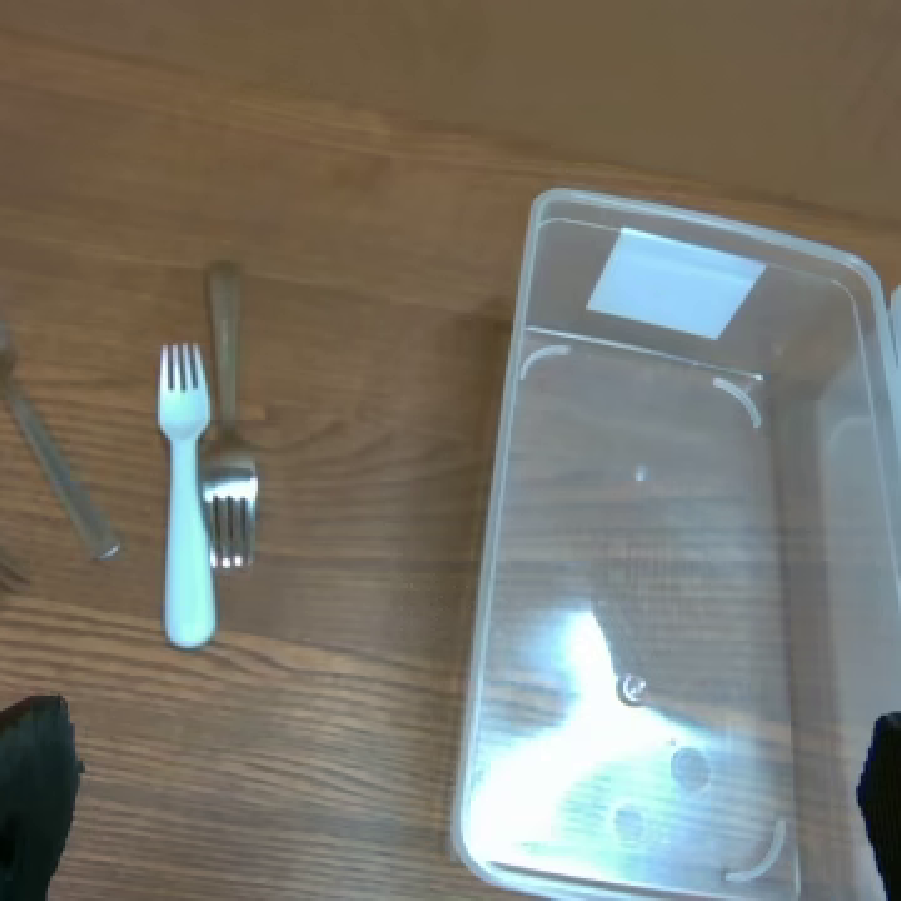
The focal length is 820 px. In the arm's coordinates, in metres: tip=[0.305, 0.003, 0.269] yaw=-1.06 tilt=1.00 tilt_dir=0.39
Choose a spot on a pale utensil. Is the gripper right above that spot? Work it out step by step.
Pale utensil: at (229, 459)
Where the gripper would land: (347, 872)
Offset right in the picture ~ -0.074 m
Offset up in the picture ~ 0.183 m
Picture right, in the arm's axes = (cos(yaw), sin(yaw)) = (cos(-1.06), sin(-1.06)) = (0.489, -0.872)
Picture up, in the arm's axes = (-sin(yaw), cos(yaw)) = (0.872, 0.489)
Move = offset right * picture right + offset up * picture up = -0.074 * (0.489, -0.872) + 0.183 * (0.872, 0.489) = (0.123, 0.154) m
Goal = tip + move = (0.305, 0.003) + (0.123, 0.154) = (0.428, 0.157) m
Distance to move = sqrt(0.123**2 + 0.154**2) = 0.197 m
Lined up (within 0.02 m)? 0.197 >= 0.02, so no
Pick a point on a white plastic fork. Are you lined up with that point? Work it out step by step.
White plastic fork: at (183, 389)
Where the gripper would land: (347, 872)
Offset right in the picture ~ -0.104 m
Offset up in the picture ~ 0.222 m
Picture right, in the arm's axes = (cos(yaw), sin(yaw)) = (cos(-1.06), sin(-1.06)) = (0.489, -0.872)
Picture up, in the arm's axes = (-sin(yaw), cos(yaw)) = (0.872, 0.489)
Move = offset right * picture right + offset up * picture up = -0.104 * (0.489, -0.872) + 0.222 * (0.872, 0.489) = (0.143, 0.199) m
Goal = tip + move = (0.305, 0.003) + (0.143, 0.199) = (0.448, 0.202) m
Distance to move = sqrt(0.143**2 + 0.199**2) = 0.245 m
Lined up (within 0.02 m)? 0.245 >= 0.02, so no
